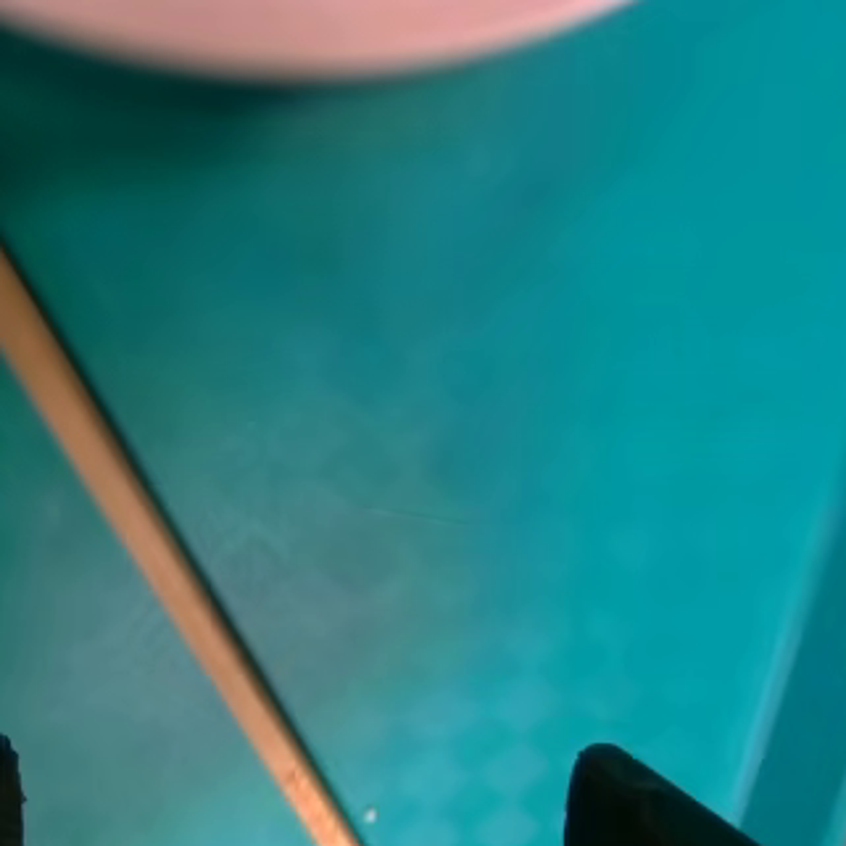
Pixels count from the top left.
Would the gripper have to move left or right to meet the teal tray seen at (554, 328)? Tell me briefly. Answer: Going by the photo, right.
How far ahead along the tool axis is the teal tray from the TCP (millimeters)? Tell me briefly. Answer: Looks like 63 millimetres.
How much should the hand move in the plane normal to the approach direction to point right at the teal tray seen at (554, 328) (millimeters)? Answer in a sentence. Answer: Move the gripper 42 millimetres to the right and 33 millimetres up.
